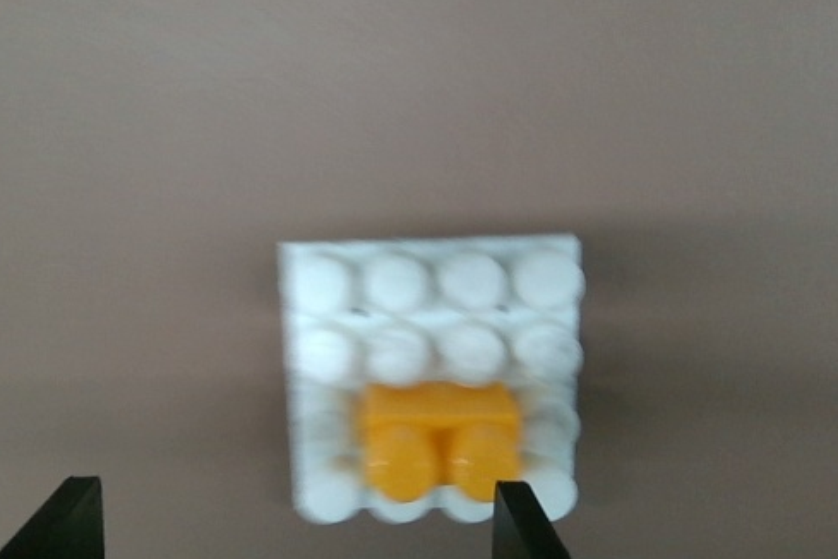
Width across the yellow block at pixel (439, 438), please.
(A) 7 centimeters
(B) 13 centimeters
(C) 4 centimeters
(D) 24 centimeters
C

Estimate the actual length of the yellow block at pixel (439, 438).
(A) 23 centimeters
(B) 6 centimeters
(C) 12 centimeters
B

